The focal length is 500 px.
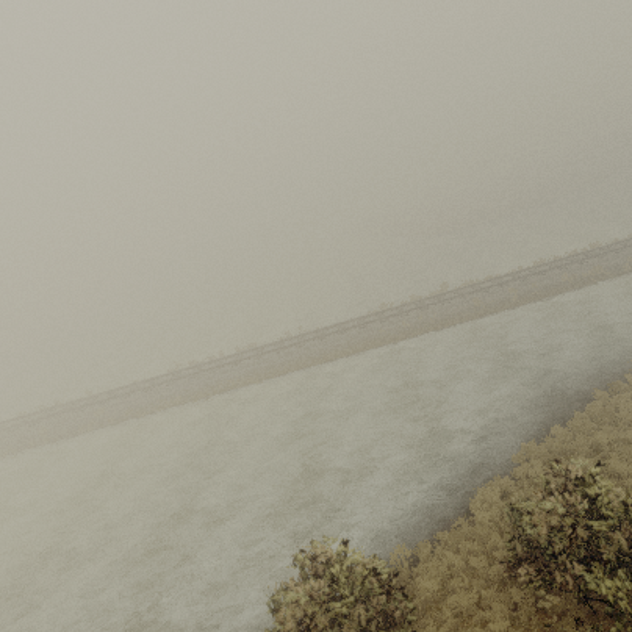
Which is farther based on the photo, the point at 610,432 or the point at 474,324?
the point at 474,324

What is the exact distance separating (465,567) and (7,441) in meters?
29.7

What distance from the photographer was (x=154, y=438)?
29.0m

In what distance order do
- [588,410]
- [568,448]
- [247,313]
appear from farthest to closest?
[247,313] > [588,410] > [568,448]

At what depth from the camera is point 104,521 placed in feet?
73.2

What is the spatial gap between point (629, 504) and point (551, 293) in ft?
73.8

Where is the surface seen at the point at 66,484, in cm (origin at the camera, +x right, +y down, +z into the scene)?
(-1197, 801, 2715)

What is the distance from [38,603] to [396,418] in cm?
1392

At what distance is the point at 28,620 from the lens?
18028mm

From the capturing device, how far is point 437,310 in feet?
106

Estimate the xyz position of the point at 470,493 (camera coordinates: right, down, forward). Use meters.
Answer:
(4.94, 5.53, 16.08)

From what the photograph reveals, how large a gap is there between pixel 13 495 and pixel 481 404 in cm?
2358

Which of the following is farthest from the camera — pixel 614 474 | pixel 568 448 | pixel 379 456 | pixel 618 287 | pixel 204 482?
pixel 618 287

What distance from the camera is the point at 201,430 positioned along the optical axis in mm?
27911

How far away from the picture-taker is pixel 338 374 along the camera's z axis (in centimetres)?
2928

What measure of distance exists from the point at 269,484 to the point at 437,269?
3056cm

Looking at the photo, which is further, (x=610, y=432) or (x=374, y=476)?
(x=374, y=476)

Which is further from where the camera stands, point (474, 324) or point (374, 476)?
point (474, 324)

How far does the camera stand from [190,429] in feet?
93.8

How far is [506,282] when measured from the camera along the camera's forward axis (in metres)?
32.8

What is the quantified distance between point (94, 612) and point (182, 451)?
9358 mm
